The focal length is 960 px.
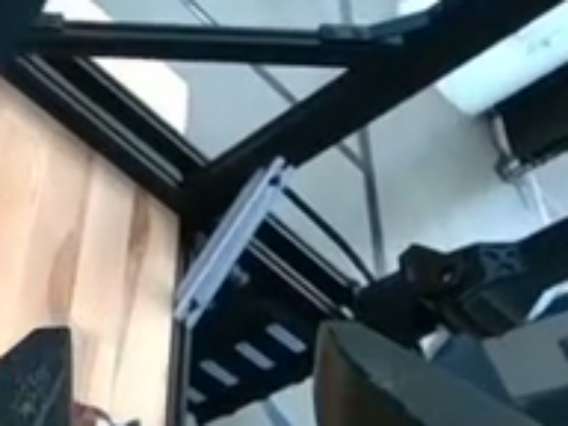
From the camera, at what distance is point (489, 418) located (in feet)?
0.27

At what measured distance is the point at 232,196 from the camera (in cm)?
80.1

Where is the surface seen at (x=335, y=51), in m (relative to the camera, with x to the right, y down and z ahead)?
(0.034, -0.117, 0.714)

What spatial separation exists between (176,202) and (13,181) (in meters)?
0.18

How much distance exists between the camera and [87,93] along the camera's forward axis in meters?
0.77

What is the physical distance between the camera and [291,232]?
0.93 metres

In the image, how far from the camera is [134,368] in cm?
67.0

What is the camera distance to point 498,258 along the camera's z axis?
2.877 feet

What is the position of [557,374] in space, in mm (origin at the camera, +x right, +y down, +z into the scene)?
(555, 336, 2138)

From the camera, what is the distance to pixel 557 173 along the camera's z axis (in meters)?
5.49

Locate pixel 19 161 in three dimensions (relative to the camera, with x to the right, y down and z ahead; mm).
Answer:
(-193, -37, 676)

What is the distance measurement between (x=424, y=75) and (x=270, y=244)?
0.23m

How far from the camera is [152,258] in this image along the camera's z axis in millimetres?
754

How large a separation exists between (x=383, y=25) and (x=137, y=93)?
232 mm

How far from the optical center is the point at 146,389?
66.9cm
